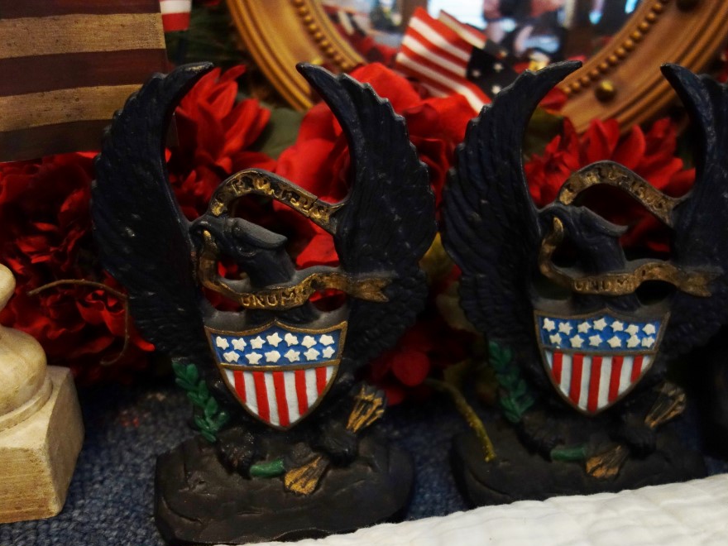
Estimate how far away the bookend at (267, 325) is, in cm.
29.5
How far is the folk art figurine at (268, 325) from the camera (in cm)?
29.5
